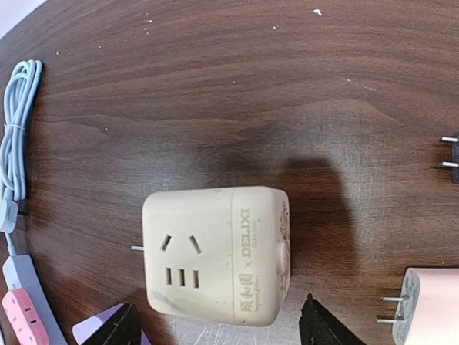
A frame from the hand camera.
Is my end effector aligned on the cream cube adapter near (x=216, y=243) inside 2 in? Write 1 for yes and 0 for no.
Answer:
1
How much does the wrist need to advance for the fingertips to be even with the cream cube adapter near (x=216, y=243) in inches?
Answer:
Approximately 0.6 in.
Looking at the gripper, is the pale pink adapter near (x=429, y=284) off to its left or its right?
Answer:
Going by the photo, right.
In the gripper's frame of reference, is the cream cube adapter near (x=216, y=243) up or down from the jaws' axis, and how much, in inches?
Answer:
Go 1.0 in up.
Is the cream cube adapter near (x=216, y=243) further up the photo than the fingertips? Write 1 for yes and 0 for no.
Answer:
1.
